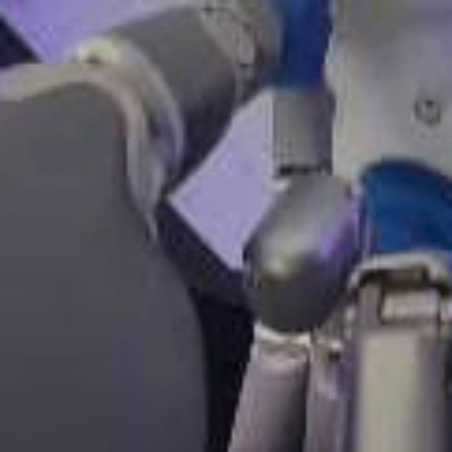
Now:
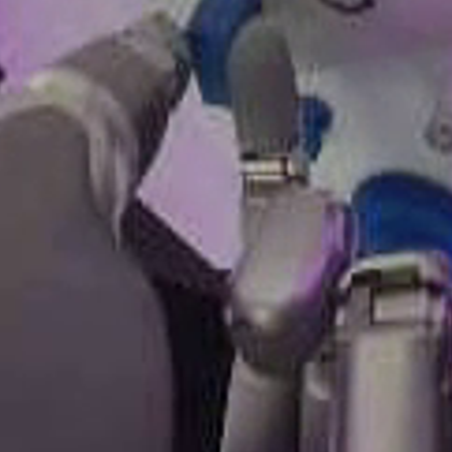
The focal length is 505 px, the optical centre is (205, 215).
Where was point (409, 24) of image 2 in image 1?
[394, 1]
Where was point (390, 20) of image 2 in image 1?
out of view
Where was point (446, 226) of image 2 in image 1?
[440, 208]
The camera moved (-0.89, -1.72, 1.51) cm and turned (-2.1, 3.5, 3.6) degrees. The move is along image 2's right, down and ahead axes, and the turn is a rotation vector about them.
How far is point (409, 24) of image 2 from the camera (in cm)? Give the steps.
In image 1: (394, 1)
Lens distortion: too large to triangulate
Depth by eye ≈ 11.6 cm
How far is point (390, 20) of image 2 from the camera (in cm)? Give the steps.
In image 1: out of view, so can't triangulate
Depth by eye ≈ 11.9 cm
